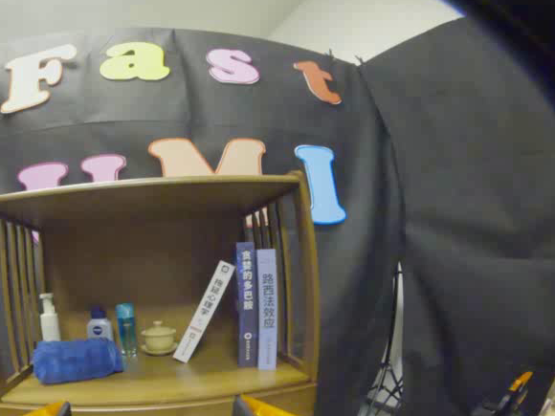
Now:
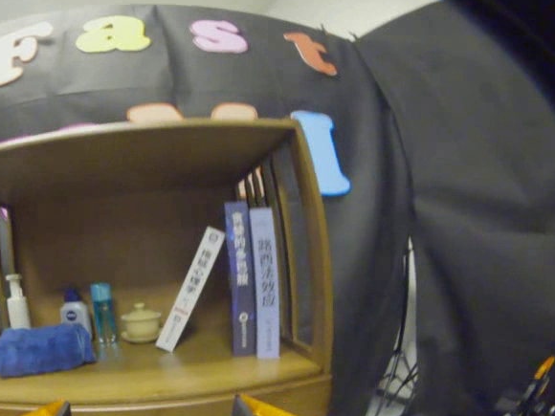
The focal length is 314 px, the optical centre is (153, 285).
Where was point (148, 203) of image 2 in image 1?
[166, 232]
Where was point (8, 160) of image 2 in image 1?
[52, 200]
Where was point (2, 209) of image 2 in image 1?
[34, 233]
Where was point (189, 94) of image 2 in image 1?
[205, 127]
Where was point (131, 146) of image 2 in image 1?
[156, 193]
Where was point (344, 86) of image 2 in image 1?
[346, 116]
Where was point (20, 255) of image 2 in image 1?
[50, 275]
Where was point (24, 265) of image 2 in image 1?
[54, 284]
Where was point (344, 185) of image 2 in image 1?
[341, 214]
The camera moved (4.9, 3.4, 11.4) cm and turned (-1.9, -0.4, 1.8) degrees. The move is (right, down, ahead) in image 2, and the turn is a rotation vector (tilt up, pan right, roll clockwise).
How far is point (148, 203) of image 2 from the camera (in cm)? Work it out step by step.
In image 1: (166, 232)
Lens distortion: too large to triangulate
Estimated depth: about 76.1 cm
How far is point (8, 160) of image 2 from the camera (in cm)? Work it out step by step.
In image 1: (52, 200)
Lens distortion: too large to triangulate
Estimated depth: about 43.7 cm
